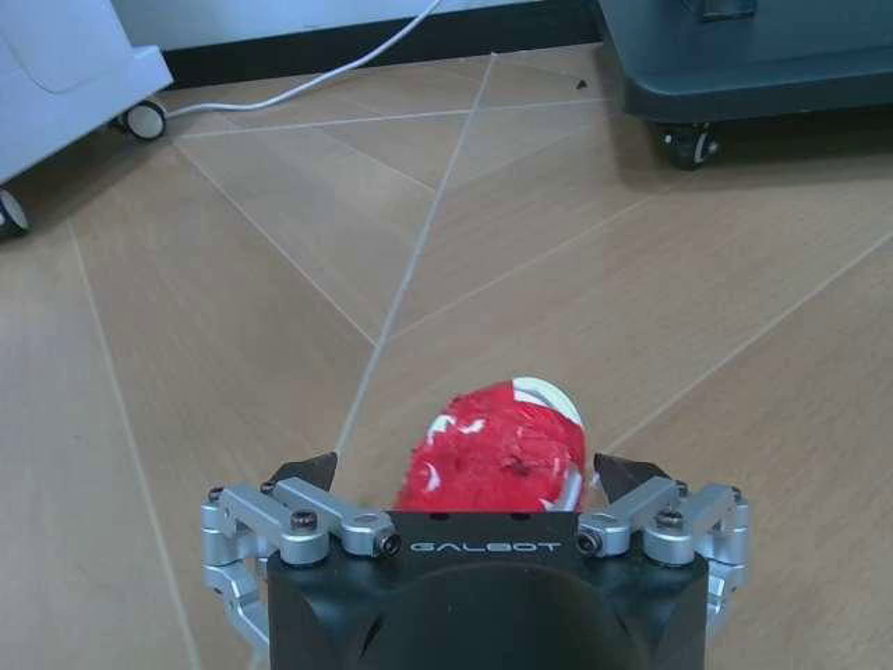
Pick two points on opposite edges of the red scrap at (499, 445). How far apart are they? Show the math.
Real size ≈ 6.8 cm
Edge pixels: (419, 445), (586, 445)
Apparent size = 586 − 419 = 167 px
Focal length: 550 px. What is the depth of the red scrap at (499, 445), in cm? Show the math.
Distance = focal length × real size / apparent size = 550 × 6.8 / 167 = 22.4 cm
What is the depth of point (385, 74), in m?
0.783
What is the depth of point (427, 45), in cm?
78.8
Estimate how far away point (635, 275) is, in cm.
34.3
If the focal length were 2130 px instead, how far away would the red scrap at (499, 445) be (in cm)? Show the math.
Distance = focal length × real size / apparent size = 2130 × 6.8 / 167 = 86.7 cm
